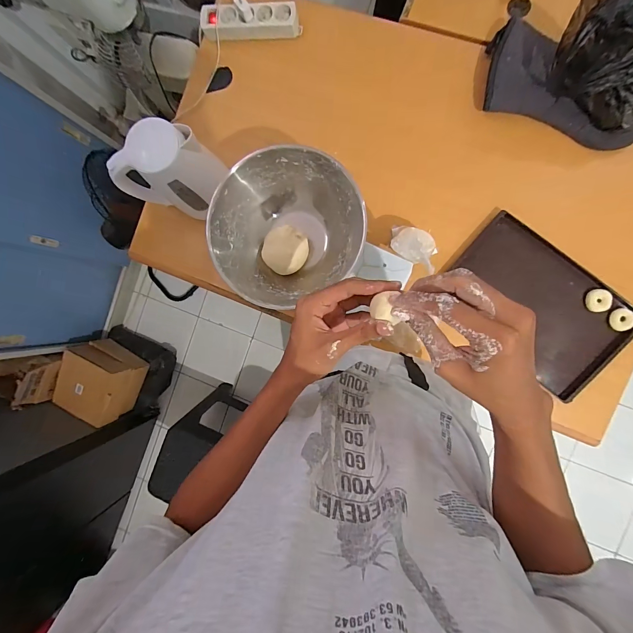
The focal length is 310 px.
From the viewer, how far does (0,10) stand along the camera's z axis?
109.6 centimetres

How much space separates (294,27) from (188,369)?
1.376 m

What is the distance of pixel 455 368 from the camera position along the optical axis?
25.8 centimetres

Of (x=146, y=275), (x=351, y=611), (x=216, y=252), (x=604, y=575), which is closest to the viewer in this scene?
(x=351, y=611)

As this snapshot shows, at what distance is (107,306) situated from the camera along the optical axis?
5.004 feet

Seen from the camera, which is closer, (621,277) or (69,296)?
(621,277)

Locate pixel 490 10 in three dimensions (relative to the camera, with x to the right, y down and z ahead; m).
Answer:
(0.374, -0.657, 0.674)

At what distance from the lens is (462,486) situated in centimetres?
32.8

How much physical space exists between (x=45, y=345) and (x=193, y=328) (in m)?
0.600

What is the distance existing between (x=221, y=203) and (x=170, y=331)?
1191mm

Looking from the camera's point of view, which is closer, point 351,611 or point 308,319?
point 351,611

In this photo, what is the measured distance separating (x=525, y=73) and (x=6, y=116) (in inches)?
53.88

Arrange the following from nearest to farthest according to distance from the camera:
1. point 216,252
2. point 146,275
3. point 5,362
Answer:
point 216,252
point 5,362
point 146,275

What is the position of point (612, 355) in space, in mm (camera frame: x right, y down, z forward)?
(615, 81, 650)

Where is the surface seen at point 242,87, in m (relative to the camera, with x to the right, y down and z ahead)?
(-0.183, -0.566, 0.777)

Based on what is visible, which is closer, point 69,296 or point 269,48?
point 269,48

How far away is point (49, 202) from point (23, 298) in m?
0.382

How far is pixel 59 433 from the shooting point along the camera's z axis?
4.427 feet

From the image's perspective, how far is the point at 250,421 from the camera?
1.140ft

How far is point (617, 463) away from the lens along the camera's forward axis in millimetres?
1566

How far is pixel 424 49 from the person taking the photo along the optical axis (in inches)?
27.91

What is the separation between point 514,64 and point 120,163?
0.799 m

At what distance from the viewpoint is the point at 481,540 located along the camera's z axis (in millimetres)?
243
